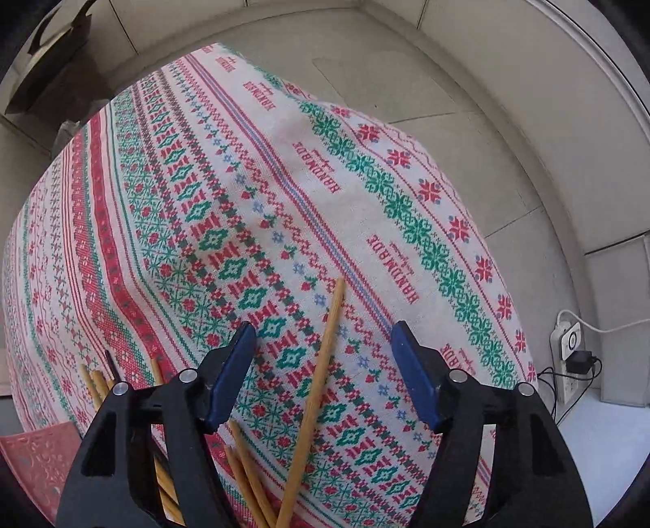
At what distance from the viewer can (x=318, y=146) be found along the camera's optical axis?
0.138 metres

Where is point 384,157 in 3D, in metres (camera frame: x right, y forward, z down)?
(0.037, 0.141, -0.066)

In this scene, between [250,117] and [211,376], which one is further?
[250,117]

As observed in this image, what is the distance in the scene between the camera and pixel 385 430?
0.362ft

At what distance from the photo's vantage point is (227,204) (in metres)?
0.123

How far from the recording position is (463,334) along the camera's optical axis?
12.1 cm

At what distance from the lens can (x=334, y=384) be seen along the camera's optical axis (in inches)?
4.54

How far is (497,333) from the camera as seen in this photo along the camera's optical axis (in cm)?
12.1

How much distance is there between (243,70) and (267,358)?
8.09 inches

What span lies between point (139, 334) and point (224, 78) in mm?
192

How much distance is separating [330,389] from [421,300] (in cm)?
6.6

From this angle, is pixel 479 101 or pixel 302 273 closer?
pixel 302 273

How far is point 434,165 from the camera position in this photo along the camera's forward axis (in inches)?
5.71

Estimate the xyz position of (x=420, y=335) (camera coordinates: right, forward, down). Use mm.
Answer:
(50, 121, 36)

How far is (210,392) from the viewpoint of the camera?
66 mm

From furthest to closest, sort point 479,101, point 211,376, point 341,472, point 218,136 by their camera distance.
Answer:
point 479,101 → point 218,136 → point 341,472 → point 211,376

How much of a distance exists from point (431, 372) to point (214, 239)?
11.6 cm
